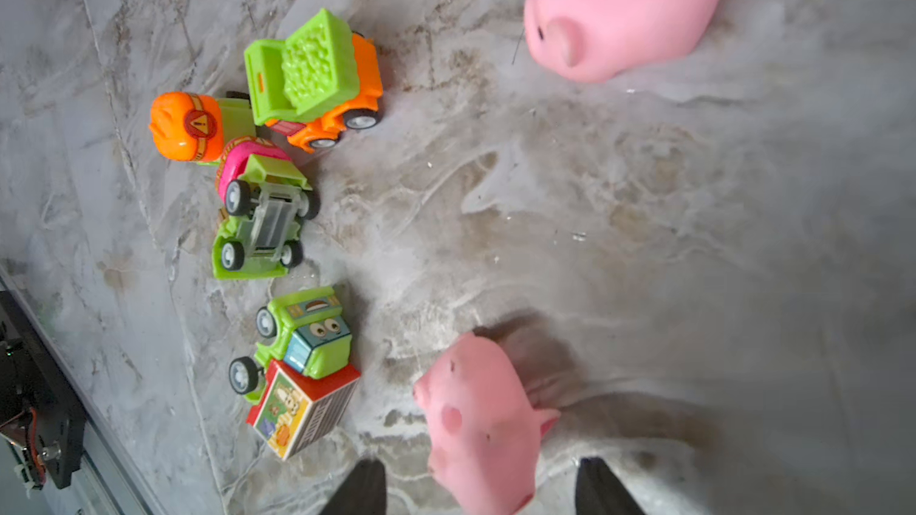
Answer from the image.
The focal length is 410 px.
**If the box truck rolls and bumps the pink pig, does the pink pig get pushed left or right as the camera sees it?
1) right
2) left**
1

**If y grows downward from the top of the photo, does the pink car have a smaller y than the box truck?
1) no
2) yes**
2

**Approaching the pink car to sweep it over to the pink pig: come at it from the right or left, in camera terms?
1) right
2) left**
2

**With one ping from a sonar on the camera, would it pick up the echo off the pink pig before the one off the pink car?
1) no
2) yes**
2

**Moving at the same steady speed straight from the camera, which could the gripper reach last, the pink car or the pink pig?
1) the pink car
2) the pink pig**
1

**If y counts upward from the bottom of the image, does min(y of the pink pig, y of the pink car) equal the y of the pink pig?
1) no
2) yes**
2

